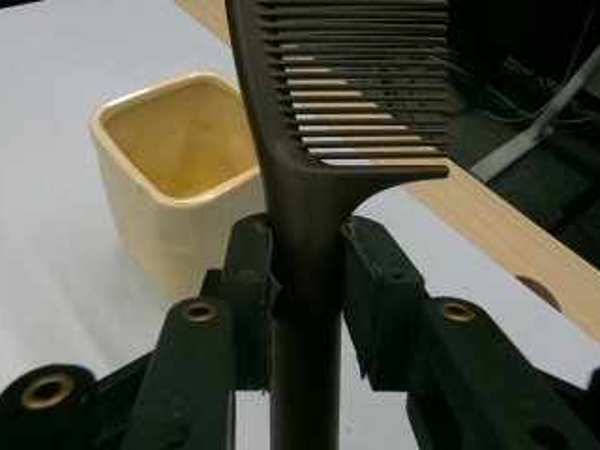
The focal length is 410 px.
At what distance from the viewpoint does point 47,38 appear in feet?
1.289

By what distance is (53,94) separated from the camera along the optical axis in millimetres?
348

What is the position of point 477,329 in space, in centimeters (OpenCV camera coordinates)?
(2.7, 1.6, 6.5)

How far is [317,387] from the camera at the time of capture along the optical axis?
89 millimetres

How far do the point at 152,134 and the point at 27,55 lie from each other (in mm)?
253

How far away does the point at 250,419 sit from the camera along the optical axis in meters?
0.226

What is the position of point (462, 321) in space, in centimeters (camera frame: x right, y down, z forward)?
(2.6, 1.5, 6.7)

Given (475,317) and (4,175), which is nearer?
(475,317)

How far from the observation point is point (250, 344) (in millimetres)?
71

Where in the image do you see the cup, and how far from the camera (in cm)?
(175,169), 26.5 cm

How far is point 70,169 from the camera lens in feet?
0.996

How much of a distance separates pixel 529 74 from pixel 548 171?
496mm

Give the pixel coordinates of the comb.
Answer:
[344,92]

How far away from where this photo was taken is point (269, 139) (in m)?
0.078

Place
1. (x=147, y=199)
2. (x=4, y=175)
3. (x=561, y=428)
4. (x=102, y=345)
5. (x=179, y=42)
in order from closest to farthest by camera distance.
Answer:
(x=561, y=428)
(x=147, y=199)
(x=102, y=345)
(x=4, y=175)
(x=179, y=42)

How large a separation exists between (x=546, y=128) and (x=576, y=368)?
150.0 cm

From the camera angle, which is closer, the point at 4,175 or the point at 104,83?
the point at 4,175

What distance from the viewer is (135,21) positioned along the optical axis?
0.440m

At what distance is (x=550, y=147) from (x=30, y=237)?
1.725 m
